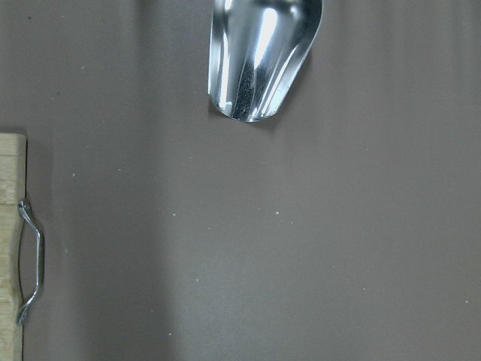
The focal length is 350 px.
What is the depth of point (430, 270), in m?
0.364
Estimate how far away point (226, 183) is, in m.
0.347
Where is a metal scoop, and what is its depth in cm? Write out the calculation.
Pixel: (263, 61)
Edge pixels: (209, 58), (304, 61)
Apparent size = √((304 − 209)² + (61 − 58)²) = 95 px
Actual size ≈ 8.8 cm
Depth = focal length × actual size / apparent size = 350 × 8.8 / 95 = 32.4 cm
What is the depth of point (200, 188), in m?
0.346
